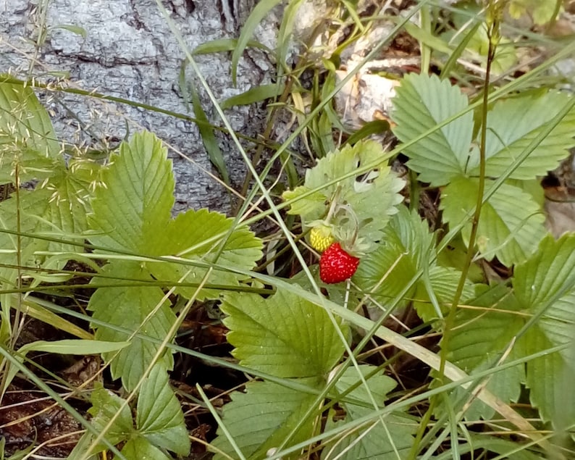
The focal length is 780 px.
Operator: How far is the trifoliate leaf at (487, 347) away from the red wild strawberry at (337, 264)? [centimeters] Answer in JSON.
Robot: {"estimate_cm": 6.3}
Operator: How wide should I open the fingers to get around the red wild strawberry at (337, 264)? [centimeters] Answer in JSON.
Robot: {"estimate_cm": 1.2}
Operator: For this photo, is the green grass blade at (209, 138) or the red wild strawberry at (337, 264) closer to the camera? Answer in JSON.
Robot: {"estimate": "red wild strawberry"}
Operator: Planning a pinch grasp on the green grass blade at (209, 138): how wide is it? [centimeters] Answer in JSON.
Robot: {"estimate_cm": 0.6}
